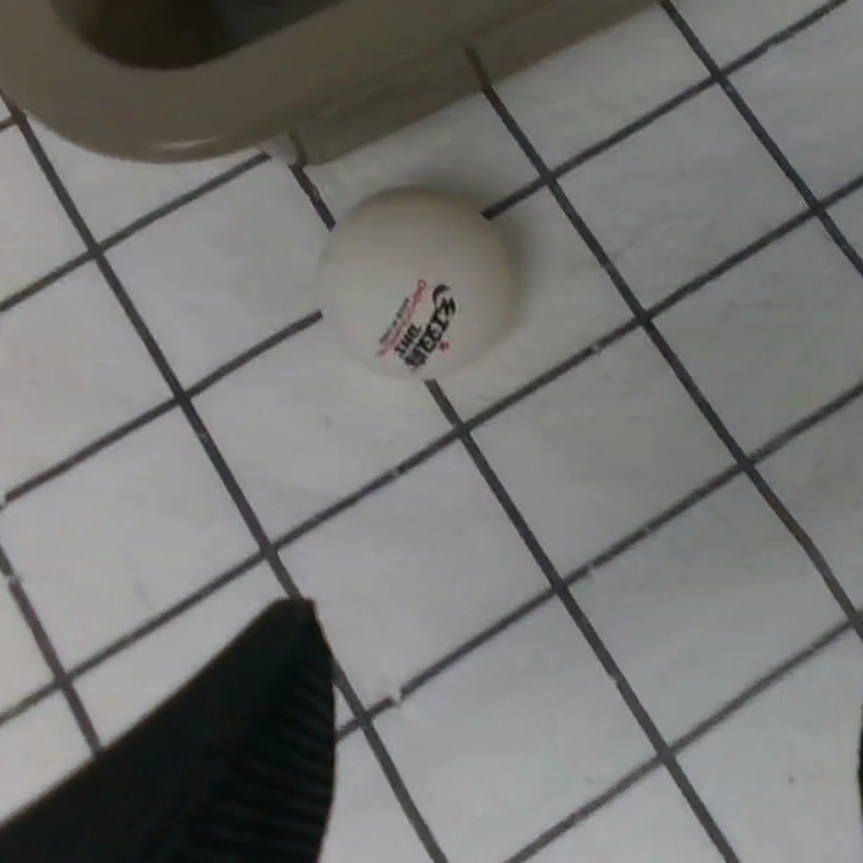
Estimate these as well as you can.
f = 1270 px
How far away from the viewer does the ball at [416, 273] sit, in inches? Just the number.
10.0
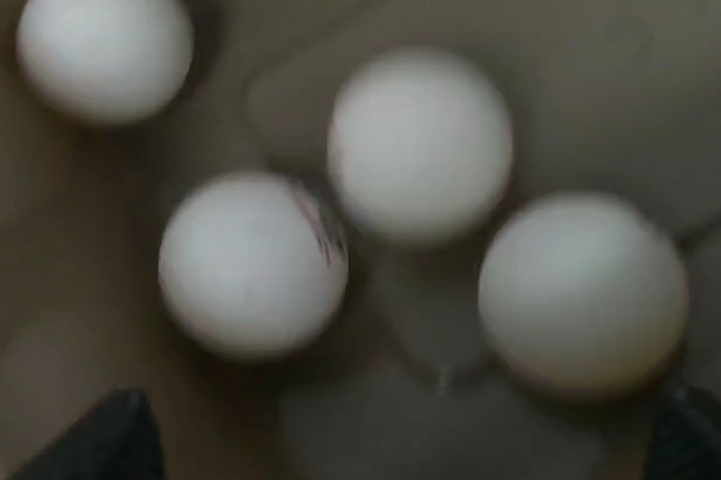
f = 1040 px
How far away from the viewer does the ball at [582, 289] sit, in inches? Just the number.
7.4
